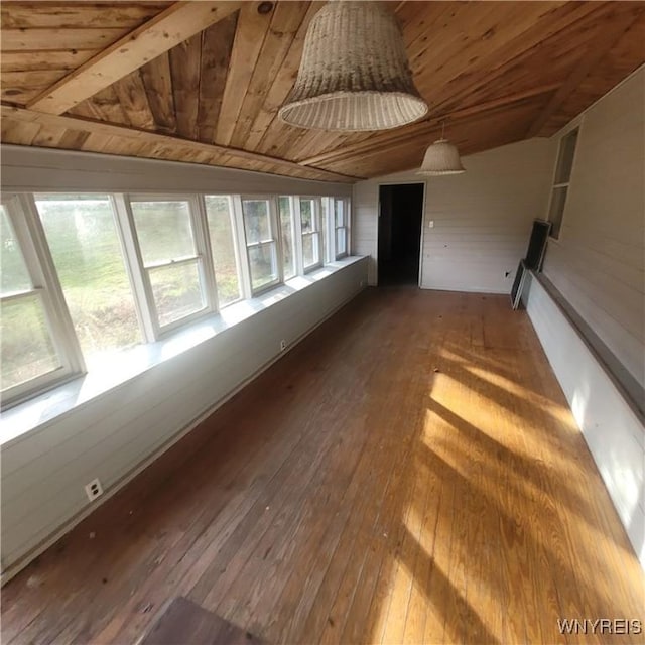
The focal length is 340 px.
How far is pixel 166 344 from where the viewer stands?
8.84ft

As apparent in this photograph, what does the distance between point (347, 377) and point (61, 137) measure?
2.92 m

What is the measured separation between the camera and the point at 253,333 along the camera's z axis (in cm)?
351

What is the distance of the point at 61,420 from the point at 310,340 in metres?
3.06

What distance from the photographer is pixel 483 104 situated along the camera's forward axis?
325cm

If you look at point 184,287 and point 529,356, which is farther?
point 529,356

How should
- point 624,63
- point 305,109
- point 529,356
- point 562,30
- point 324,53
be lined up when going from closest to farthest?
point 324,53
point 305,109
point 562,30
point 624,63
point 529,356

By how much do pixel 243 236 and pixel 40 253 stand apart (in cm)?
186

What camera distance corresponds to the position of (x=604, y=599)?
5.20 feet

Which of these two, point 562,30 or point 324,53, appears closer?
point 324,53

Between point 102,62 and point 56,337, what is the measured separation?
1.50 meters

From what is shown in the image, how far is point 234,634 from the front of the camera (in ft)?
4.89

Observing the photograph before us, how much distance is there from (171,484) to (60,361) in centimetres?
106

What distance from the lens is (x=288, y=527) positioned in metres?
1.98

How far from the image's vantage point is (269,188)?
389 centimetres

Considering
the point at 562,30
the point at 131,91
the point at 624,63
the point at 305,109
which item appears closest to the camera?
the point at 305,109

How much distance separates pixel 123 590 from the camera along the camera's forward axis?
1.68 metres

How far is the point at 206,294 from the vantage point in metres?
3.23

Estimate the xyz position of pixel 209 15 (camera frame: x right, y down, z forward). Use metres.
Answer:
(-0.43, -1.17, 1.30)

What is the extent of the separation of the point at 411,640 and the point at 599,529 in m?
1.28

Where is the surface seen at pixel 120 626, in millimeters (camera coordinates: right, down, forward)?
(-910, 1368, 1532)

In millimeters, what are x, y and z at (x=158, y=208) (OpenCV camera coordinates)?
(-1268, -886, 2637)

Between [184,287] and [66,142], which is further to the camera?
[184,287]
